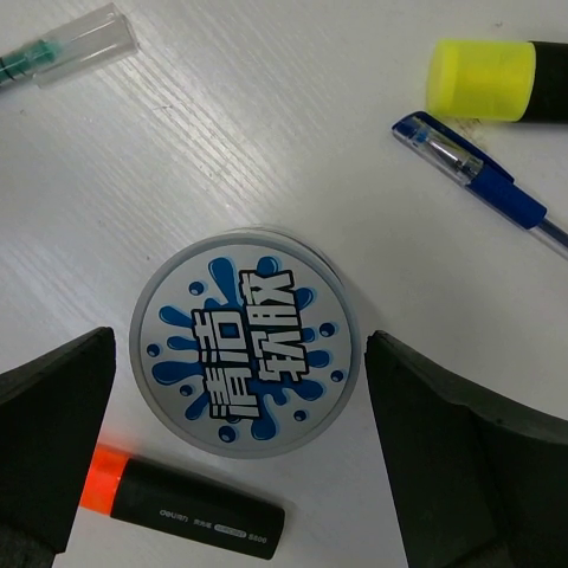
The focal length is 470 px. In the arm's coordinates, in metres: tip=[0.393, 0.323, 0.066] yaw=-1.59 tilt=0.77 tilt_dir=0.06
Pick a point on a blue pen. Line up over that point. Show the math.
Blue pen: at (431, 139)
Going straight down, the gripper lands at: (238, 340)
Gap right in the picture ~ 0.069 m
Gap up in the picture ~ 0.069 m
Picture right, in the arm's axes = (cos(yaw), sin(yaw)) = (cos(-1.59), sin(-1.59)) = (-0.019, -1.000)
Picture up, in the arm's axes = (-sin(yaw), cos(yaw)) = (1.000, -0.019)
Move = gap right * picture right + gap up * picture up = 0.069 * (-0.019, -1.000) + 0.069 * (1.000, -0.019) = (0.068, -0.070) m
Target = tip + move = (0.393, 0.323) + (0.068, -0.070) = (0.461, 0.253) m
Distance to move = sqrt(0.068**2 + (-0.070)**2) = 0.098 m
Lined up before the move (within 0.02 m)? 0.098 >= 0.02, so no
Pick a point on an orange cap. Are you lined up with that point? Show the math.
Orange cap: at (108, 464)
Going straight down, the gripper lands at: (238, 340)
Gap right in the picture ~ -0.061 m
Gap up in the picture ~ -0.065 m
Picture right, in the arm's axes = (cos(yaw), sin(yaw)) = (cos(-1.59), sin(-1.59)) = (-0.019, -1.000)
Picture up, in the arm's axes = (-sin(yaw), cos(yaw)) = (1.000, -0.019)
Move = gap right * picture right + gap up * picture up = -0.061 * (-0.019, -1.000) + (-0.065) * (1.000, -0.019) = (-0.064, 0.062) m
Target = tip + move = (0.393, 0.323) + (-0.064, 0.062) = (0.329, 0.385) m
Distance to move = sqrt((-0.064)**2 + 0.062**2) = 0.089 m
Lined up (within 0.02 m)? 0.089 >= 0.02, so no
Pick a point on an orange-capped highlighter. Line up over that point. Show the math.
Orange-capped highlighter: at (140, 491)
Going straight down, the gripper lands at: (238, 340)
Gap right in the picture ~ -0.046 m
Gap up in the picture ~ -0.075 m
Picture right, in the arm's axes = (cos(yaw), sin(yaw)) = (cos(-1.59), sin(-1.59)) = (-0.019, -1.000)
Picture up, in the arm's axes = (-sin(yaw), cos(yaw)) = (1.000, -0.019)
Move = gap right * picture right + gap up * picture up = -0.046 * (-0.019, -1.000) + (-0.075) * (1.000, -0.019) = (-0.074, 0.047) m
Target = tip + move = (0.393, 0.323) + (-0.074, 0.047) = (0.319, 0.370) m
Distance to move = sqrt((-0.074)**2 + 0.047**2) = 0.088 m
Lined up before the move (within 0.02 m)? 0.088 >= 0.02, so no
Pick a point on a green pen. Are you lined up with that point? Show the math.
Green pen: at (99, 36)
Going straight down, the gripper lands at: (238, 340)
Gap right in the picture ~ -0.060 m
Gap up in the picture ~ 0.112 m
Picture right, in the arm's axes = (cos(yaw), sin(yaw)) = (cos(-1.59), sin(-1.59)) = (-0.019, -1.000)
Picture up, in the arm's axes = (-sin(yaw), cos(yaw)) = (1.000, -0.019)
Move = gap right * picture right + gap up * picture up = -0.060 * (-0.019, -1.000) + 0.112 * (1.000, -0.019) = (0.113, 0.058) m
Target = tip + move = (0.393, 0.323) + (0.113, 0.058) = (0.506, 0.381) m
Distance to move = sqrt(0.113**2 + 0.058**2) = 0.127 m
Lined up (within 0.02 m)? 0.127 >= 0.02, so no
